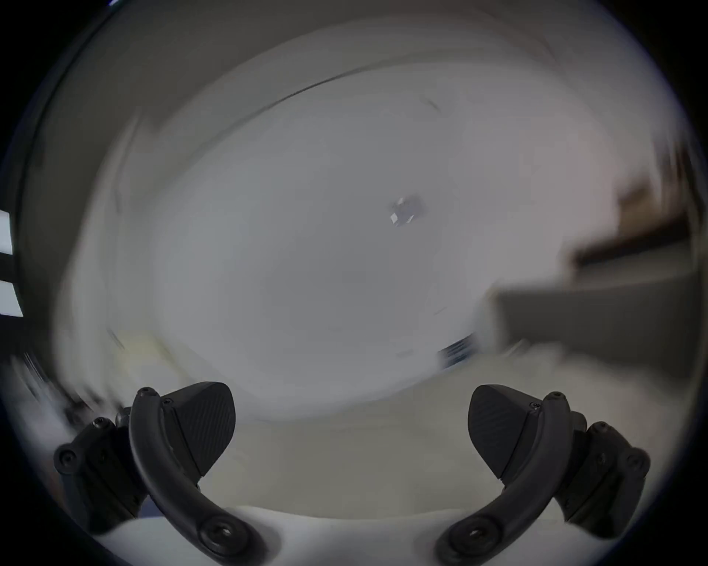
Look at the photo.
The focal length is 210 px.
1. Depth estimate for the spot at pixel x=436, y=295, please. Roughly is fine. Answer in a sentence.
The photo places the spot at pixel x=436, y=295 at a depth of 117 centimetres.
2. distance the spot at pixel x=260, y=359 and the spot at pixel x=436, y=295
Roughly is fine. Answer in a sentence.
The estimated distance from the spot at pixel x=436, y=295 to the spot at pixel x=260, y=359 is 115 centimetres.
3. What's the depth to the spot at pixel x=256, y=138? Roughly is fine. Answer in a sentence.
Looking through the camera, the spot at pixel x=256, y=138 is about 141 centimetres away.
4. Range to the spot at pixel x=329, y=193? Roughly is fine. Answer in a sentence.
Judging by eye, the spot at pixel x=329, y=193 is 129 centimetres from the camera.
5. distance camera the spot at pixel x=388, y=177
Roughly is fine. Answer in a sentence.
The distance from the camera to the spot at pixel x=388, y=177 is 127 centimetres.
6. depth of the spot at pixel x=260, y=359
Roughly is fine. Answer in a sentence.
From where the picture was taken, the spot at pixel x=260, y=359 is about 117 centimetres away.
7. How far does the camera sit from the spot at pixel x=322, y=341? Roughly is fine. Answer in a sentence.
From where the picture was taken, the spot at pixel x=322, y=341 is about 117 centimetres away.
